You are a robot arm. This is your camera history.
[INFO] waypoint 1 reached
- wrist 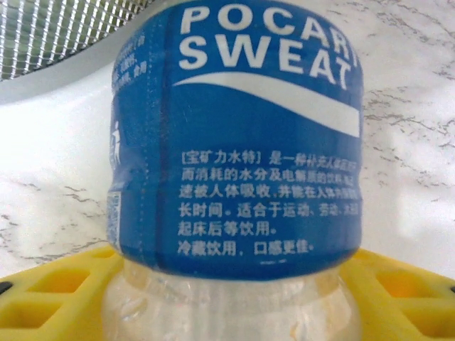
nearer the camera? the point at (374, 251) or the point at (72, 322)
the point at (72, 322)
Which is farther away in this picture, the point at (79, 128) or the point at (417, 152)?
the point at (417, 152)
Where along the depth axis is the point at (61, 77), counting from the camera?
9.7 centimeters
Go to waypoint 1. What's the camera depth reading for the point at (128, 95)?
6.7 centimeters
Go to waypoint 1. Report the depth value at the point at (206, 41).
6.0 centimeters
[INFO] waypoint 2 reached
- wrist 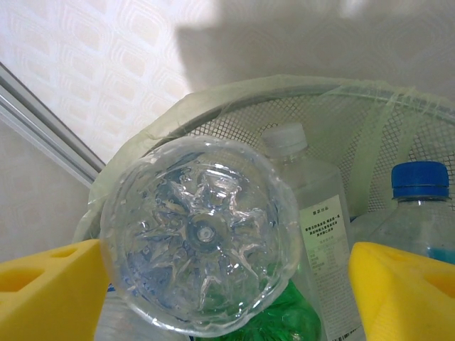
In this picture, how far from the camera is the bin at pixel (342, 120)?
19.7 centimeters
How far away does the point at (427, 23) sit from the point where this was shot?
20.6 centimeters
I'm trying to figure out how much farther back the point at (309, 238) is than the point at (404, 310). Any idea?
12.3 centimeters
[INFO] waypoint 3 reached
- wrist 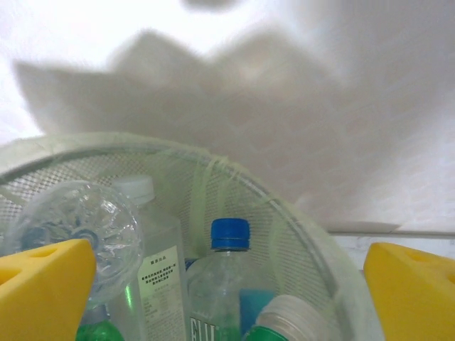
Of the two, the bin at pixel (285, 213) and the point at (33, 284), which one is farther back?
the bin at pixel (285, 213)
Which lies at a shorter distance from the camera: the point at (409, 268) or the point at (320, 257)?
the point at (409, 268)
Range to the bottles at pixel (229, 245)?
21.0 centimeters
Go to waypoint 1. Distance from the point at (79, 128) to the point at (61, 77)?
1.8 centimeters
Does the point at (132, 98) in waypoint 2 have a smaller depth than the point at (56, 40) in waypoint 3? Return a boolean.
false
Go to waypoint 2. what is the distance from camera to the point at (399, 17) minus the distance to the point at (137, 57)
-7.4 centimeters
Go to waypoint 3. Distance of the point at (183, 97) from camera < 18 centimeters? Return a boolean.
false
